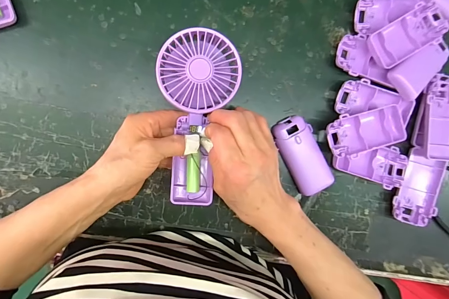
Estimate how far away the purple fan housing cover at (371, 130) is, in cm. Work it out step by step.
Endpoints: (327, 140), (403, 119)
Physical span: about 9.3 cm
Span in pixels = sqrt((403 - 327)^2 + (140 - 119)^2) = 79 px
Focal length: about 280 px
Distance = focal length * physical span / span in pixels = 280 * 9.3 / 79 = 33.0 cm
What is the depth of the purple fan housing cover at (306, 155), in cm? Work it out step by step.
Endpoints: (285, 118), (319, 192)
Physical span: about 9.8 cm
Span in pixels = sqrt((319 - 285)^2 + (192 - 118)^2) = 81 px
Distance = focal length * physical span / span in pixels = 280 * 9.8 / 81 = 33.9 cm
